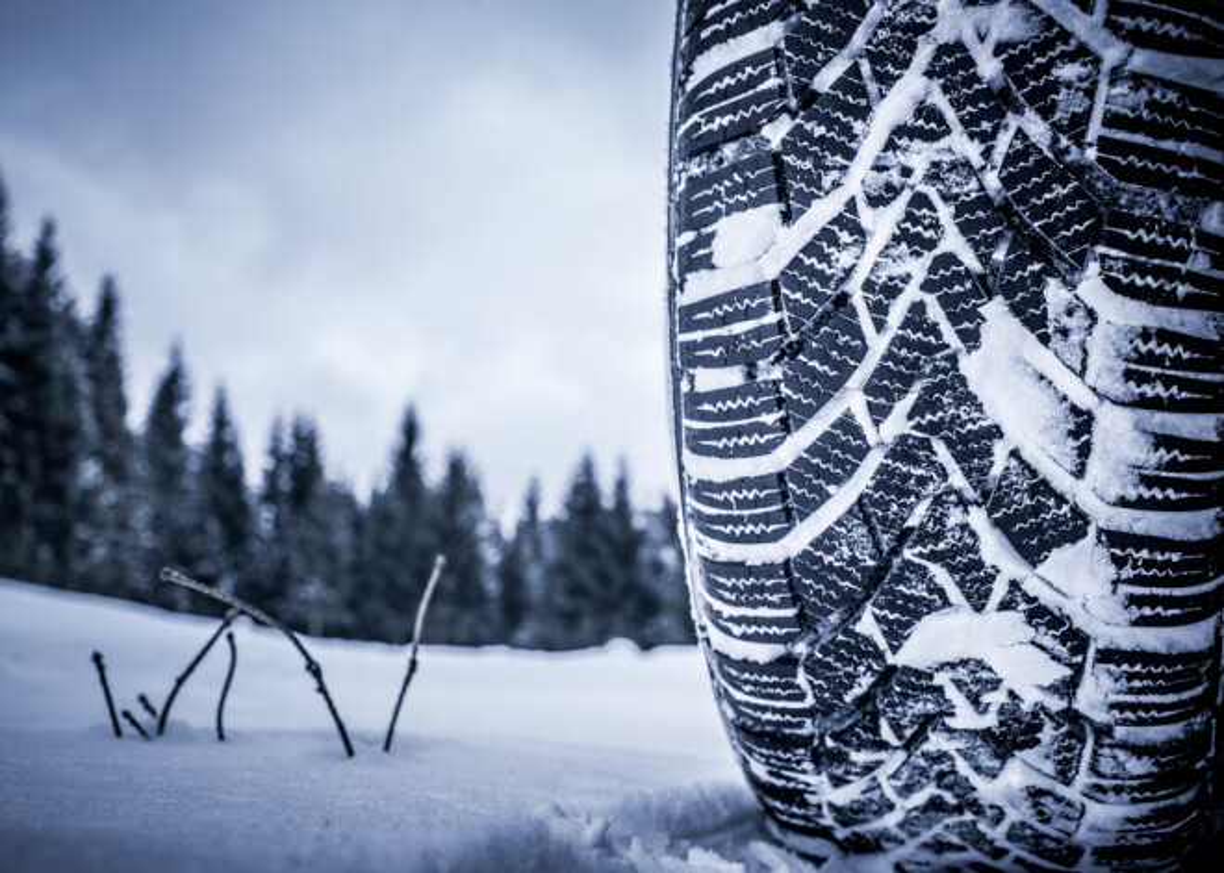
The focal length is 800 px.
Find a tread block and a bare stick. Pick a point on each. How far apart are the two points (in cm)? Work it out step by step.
Tread block: at (824, 141), depth ≈ 32.9 cm
Bare stick: at (414, 647), depth ≈ 52.6 cm
Offset in the image plane ≈ 33.7 cm
Depth offset = 52.6 - 32.9 = 19.7 cm
Total distance = √(offset in the image plane² + depth offset²) = √(33.7² + 19.7²) = 39.0 cm
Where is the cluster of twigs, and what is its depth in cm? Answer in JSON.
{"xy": [230, 670], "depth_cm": 48.0}
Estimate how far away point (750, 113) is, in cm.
34.2
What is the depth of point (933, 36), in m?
0.316
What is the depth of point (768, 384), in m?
0.342
